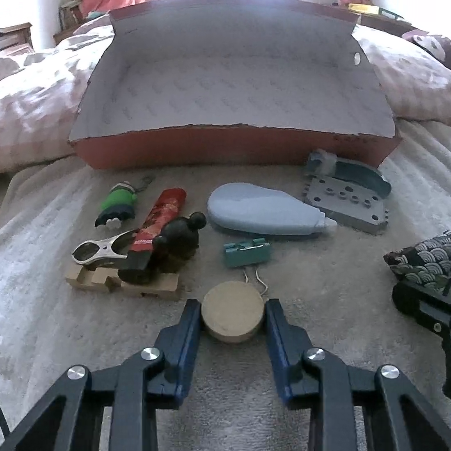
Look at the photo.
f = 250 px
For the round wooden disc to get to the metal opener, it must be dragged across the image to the left.
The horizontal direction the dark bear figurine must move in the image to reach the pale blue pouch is right.
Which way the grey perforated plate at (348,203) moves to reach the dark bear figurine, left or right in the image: left.
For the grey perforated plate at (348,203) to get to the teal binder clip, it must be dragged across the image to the left.
